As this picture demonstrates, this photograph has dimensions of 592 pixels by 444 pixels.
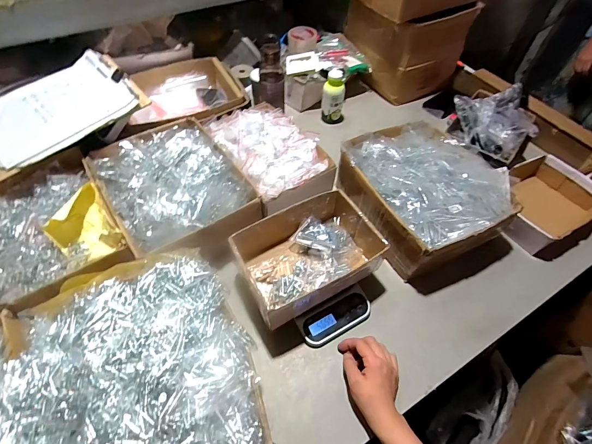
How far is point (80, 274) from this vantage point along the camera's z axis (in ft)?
1.75

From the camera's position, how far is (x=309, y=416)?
0.53 meters

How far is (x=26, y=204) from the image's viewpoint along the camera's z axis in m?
0.63

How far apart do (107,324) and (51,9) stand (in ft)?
2.33

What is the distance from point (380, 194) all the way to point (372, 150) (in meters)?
0.12

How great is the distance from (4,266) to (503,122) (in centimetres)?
112.4

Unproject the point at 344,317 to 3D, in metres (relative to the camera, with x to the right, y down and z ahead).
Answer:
(0.091, 0.178, 0.598)

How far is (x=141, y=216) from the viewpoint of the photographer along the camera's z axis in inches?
24.38

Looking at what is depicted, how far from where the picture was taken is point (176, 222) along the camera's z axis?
61.9 cm

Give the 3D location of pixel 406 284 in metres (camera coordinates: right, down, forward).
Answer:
(0.223, 0.125, 0.647)

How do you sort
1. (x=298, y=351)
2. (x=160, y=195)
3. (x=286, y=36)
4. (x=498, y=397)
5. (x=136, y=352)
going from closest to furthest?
(x=136, y=352)
(x=298, y=351)
(x=160, y=195)
(x=498, y=397)
(x=286, y=36)

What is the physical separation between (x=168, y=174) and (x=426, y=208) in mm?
526

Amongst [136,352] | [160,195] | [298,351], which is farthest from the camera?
[160,195]

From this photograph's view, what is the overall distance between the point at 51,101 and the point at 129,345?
0.59 meters

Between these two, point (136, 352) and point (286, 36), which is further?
point (286, 36)

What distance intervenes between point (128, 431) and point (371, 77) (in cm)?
103.1

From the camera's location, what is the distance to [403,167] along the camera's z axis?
26.80 inches

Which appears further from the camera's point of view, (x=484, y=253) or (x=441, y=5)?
(x=441, y=5)

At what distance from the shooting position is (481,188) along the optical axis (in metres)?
0.64

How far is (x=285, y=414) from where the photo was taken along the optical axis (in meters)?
0.53

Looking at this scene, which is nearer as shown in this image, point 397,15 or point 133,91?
point 133,91

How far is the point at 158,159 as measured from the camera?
696 mm

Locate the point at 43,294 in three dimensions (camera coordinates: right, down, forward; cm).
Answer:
(-39.9, 11.4, 50.6)
